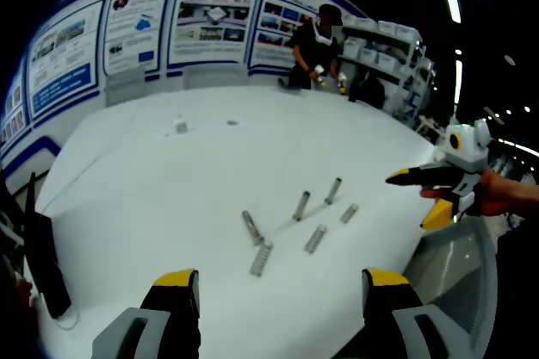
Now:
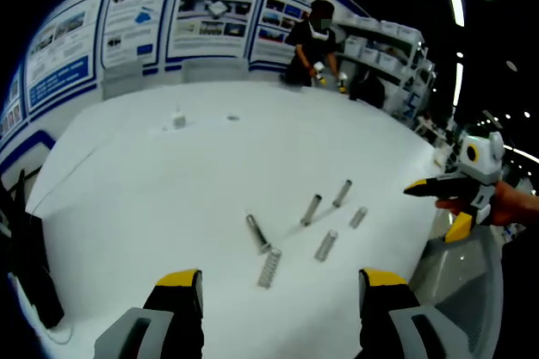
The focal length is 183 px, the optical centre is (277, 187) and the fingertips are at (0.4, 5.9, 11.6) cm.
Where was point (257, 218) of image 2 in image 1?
[252, 214]
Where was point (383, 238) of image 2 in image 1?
[374, 233]
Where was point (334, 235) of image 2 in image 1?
[323, 229]
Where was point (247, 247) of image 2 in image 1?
[242, 240]
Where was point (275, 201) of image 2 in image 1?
[269, 199]
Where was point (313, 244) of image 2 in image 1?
[304, 238]
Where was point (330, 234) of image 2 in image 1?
[319, 228]
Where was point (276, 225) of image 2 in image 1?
[270, 220]
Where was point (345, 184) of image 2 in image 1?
[335, 182]
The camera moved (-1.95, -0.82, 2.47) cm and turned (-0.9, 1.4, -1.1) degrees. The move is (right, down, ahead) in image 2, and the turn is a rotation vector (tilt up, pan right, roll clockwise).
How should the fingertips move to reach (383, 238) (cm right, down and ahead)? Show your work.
In image 1: (374, 233)
Lens distortion: too large to triangulate
Depth ≈ 28.9 cm
Right of the camera ≈ 19.7 cm
Down from the camera ≈ 9.6 cm
Offset = (right, down, depth) - fingertips = (19.7, 9.6, 28.9) - (0.4, 5.9, 11.6) = (19.3, 3.7, 17.3) cm
Between the fingers? no
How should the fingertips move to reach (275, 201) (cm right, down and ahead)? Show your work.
In image 1: (269, 199)
Lens distortion: small
Without the rotation = (269, 199) rotated by (0.9, -1.4, 1.1) degrees = (264, 196)
Parallax in x = 264 - 275 = -11 px
Pixels from centre = 264 - 277 = -13 px
Depth = (focal length × move right - pixels from centre × move ahead) / parallax = (183 × (-1.95) - (-13) × 2.47) / (-11) = (-356.85 - (-32.11)) / (-11) = -324.74 / (-11) = 29.5 cm
Right of the camera ≈ -0.4 cm
Down from the camera ≈ 2.4 cm
Offset = (right, down, depth) - fingertips = (-0.4, 2.4, 29.5) - (0.4, 5.9, 11.6) = (-0.8, -3.5, 17.9) cm
Between the fingers? no
